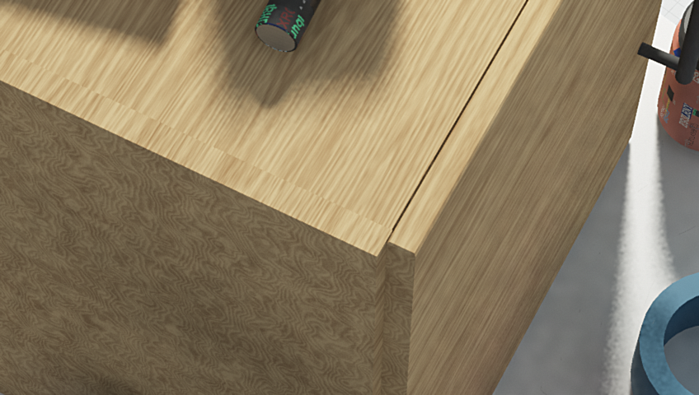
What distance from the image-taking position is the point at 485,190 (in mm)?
1060

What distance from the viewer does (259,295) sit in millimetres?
1068

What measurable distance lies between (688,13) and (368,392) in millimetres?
425

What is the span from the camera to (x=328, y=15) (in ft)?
3.376

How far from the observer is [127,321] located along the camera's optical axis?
1.184 m

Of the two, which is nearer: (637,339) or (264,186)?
(264,186)

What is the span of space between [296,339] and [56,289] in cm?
16.9

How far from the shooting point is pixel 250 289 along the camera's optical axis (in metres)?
1.068

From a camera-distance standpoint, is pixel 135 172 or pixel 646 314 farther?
pixel 646 314

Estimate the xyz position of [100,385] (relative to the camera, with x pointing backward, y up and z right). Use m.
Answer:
(-1.292, -0.108, -0.143)

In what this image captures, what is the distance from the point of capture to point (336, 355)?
108.2 cm

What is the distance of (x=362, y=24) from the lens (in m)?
1.027

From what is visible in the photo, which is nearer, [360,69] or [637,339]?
[360,69]

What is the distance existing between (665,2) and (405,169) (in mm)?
1355

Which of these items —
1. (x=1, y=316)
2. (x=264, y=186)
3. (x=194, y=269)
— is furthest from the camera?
(x=1, y=316)

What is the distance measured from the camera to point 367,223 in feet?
3.206

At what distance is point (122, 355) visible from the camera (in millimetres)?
1231

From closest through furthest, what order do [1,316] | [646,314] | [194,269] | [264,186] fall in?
[264,186] < [194,269] < [1,316] < [646,314]

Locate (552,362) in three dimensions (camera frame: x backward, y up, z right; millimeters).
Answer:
(-1409, -104, 127)

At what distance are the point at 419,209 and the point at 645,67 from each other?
1.485 feet

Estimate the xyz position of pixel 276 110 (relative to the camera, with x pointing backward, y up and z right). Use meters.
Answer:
(-1.005, 0.039, -0.033)

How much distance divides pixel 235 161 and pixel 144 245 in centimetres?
11.4

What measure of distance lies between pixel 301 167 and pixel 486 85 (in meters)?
0.093
